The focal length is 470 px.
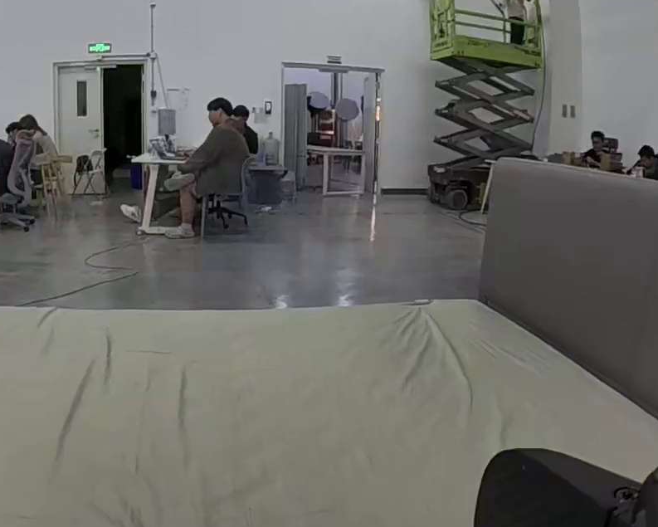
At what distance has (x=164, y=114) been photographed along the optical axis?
627.7 cm

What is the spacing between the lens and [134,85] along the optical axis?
6330 mm

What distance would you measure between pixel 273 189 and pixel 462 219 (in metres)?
2.543

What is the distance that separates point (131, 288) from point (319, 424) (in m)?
2.361

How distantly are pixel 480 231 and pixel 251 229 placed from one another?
2.646m

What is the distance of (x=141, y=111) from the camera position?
6429 millimetres

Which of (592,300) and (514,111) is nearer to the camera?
(592,300)

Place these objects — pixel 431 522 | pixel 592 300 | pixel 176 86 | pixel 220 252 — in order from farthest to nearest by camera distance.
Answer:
pixel 176 86 > pixel 220 252 > pixel 592 300 > pixel 431 522

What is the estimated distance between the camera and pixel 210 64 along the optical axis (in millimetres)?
6450

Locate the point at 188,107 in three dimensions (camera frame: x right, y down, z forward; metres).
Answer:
(-2.025, -2.329, 6.527)

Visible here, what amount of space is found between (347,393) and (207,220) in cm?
417.8

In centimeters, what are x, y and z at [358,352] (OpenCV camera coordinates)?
(8.3, 23.6, 126.6)

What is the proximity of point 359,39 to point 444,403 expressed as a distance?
281.93 inches

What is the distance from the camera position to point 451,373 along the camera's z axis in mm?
1177

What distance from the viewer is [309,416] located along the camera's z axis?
95.9 cm

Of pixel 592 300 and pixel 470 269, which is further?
pixel 470 269

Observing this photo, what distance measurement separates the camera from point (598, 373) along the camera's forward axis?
1135mm

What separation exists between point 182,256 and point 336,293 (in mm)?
1362

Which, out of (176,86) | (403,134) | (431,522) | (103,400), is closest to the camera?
(431,522)

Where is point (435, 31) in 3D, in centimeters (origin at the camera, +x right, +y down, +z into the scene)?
(175.6, -338.6, 655.3)

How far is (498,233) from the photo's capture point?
1.580 meters

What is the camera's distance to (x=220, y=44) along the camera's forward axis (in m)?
6.412

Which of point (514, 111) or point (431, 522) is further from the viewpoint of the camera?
point (514, 111)
